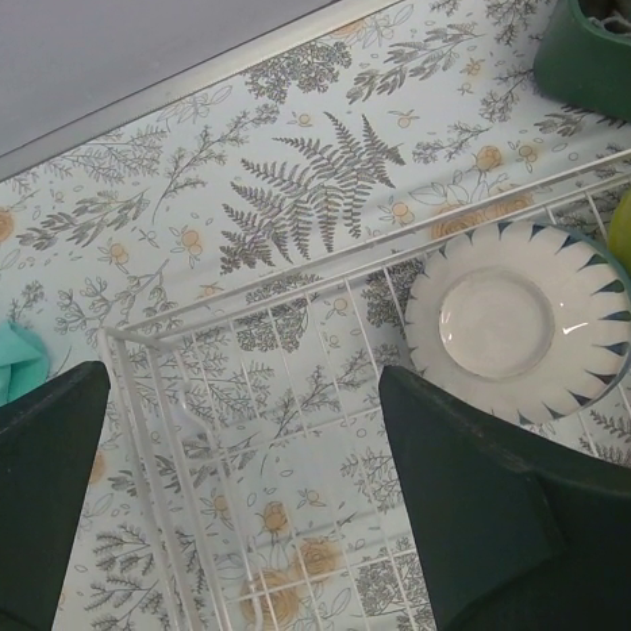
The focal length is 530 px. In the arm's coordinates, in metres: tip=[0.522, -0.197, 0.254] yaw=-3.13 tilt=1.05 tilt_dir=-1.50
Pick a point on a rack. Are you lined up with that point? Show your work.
Rack: at (245, 391)
Going straight down, the gripper lands at: (282, 390)
Error right in the image ≈ -0.026 m
Error up in the image ≈ -0.001 m
Image right, in the arm's axes = (cos(yaw), sin(yaw)) = (cos(-3.13), sin(-3.13)) = (-1.000, -0.012)
Image up, in the arm's axes = (-sin(yaw), cos(yaw)) = (0.012, -1.000)
Move = error right × image right + error up × image up = -0.026 × (-1.000, -0.012) + (-0.001) × (0.012, -1.000) = (0.026, 0.001) m
Goal = tip + move = (0.522, -0.197) + (0.026, 0.001) = (0.548, -0.196) m
Length of the move = √(0.026² + 0.001²) = 0.026 m
Lined up (within 0.02 m)? 0.026 ≥ 0.02, so no
